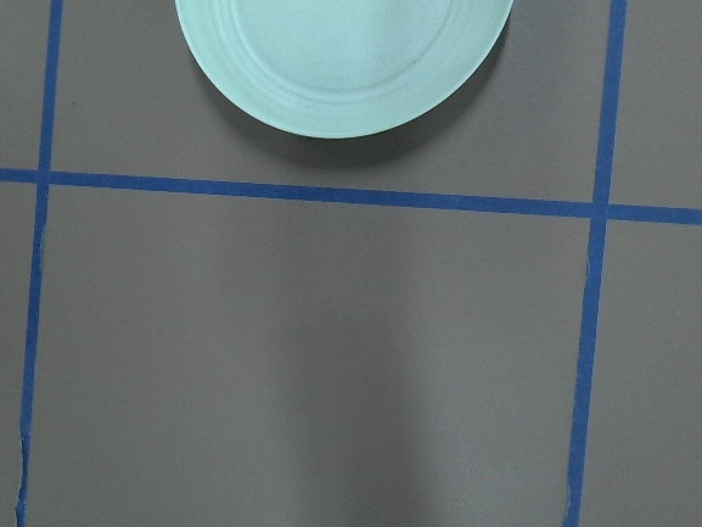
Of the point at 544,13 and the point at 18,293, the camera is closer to the point at 544,13.
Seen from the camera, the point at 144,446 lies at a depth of 42 cm.
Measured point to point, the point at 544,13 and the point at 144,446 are 42 cm apart.
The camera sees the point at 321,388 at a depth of 40 cm.
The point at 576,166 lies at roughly 38 cm from the camera.
